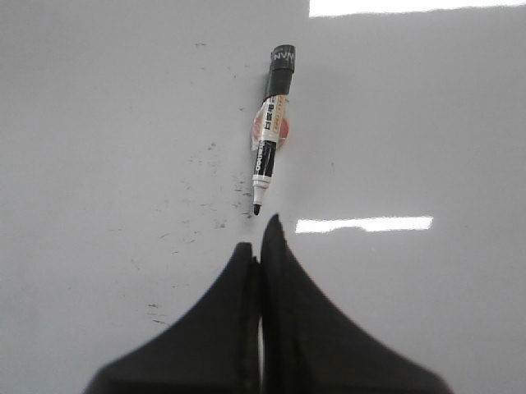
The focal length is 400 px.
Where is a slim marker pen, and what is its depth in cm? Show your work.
Pixel: (270, 132)
Edge pixels: (253, 202), (285, 44)
Size in the image = √((285 − 253)² + (202 − 44)²) = 161 px
Physical size ≈ 13.1 cm
Distance from the camera = focal length × physical size ÷ size in the image = 400 × 13.1 ÷ 161 = 32.5 cm
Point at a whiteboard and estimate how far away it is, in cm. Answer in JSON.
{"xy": [99, 123], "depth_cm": 35.1}
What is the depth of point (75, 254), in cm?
33.0
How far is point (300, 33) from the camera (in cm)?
36.4
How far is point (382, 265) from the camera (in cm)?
32.4
